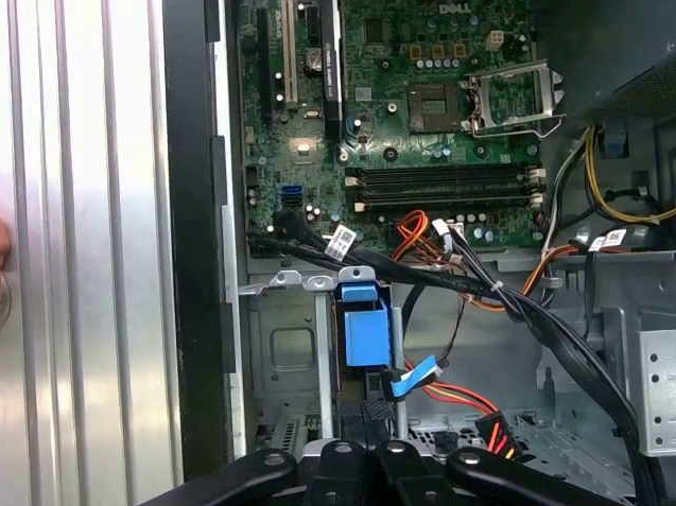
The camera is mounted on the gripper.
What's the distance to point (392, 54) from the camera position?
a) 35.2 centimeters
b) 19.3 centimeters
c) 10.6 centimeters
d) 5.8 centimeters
a) 35.2 centimeters

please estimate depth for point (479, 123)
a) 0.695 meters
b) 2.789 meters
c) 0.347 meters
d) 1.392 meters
c) 0.347 meters

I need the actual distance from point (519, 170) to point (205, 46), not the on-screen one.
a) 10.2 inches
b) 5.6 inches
a) 10.2 inches

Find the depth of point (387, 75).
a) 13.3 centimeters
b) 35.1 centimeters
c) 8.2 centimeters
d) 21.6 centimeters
b) 35.1 centimeters

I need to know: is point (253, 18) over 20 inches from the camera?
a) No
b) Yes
a) No

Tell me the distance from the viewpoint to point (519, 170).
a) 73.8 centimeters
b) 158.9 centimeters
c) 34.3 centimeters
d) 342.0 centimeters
c) 34.3 centimeters

